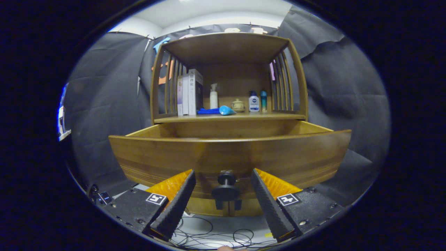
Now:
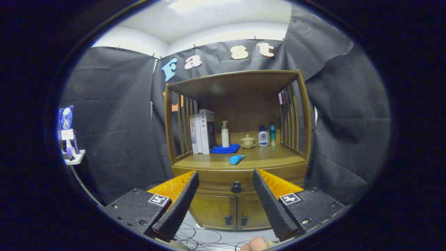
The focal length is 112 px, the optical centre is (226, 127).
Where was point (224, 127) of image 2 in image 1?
[213, 90]
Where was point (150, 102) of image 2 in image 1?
[137, 77]
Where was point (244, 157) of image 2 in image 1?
[235, 114]
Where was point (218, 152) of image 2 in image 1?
[206, 113]
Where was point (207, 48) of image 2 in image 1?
[201, 29]
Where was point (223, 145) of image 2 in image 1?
[211, 108]
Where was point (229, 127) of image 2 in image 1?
[218, 91]
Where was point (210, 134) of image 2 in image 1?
[198, 95]
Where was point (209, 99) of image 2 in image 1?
[199, 66]
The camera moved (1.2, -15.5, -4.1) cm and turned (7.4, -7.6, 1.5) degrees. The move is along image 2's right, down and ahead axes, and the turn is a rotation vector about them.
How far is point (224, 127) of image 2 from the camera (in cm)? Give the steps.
Match in image 1: (213, 90)
Lens distortion: too large to triangulate
Depth ≈ 67.6 cm
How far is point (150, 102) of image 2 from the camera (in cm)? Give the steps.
Match in image 1: (137, 77)
Lens distortion: too large to triangulate
Depth ≈ 103.5 cm
